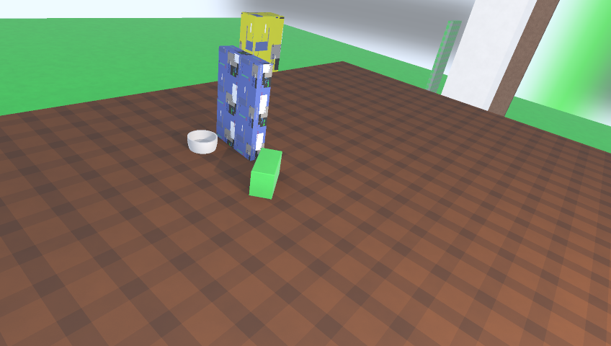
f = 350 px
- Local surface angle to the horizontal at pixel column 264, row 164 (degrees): 0
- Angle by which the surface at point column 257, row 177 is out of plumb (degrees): 0
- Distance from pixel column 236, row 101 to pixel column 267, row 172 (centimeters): 14
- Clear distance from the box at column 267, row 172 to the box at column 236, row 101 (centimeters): 3
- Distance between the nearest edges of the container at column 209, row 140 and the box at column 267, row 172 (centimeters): 8
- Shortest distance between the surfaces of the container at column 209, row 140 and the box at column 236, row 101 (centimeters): 2
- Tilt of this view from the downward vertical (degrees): 59
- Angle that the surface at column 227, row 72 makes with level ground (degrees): 90
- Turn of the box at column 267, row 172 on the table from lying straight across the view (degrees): 85
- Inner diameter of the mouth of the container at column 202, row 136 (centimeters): 4
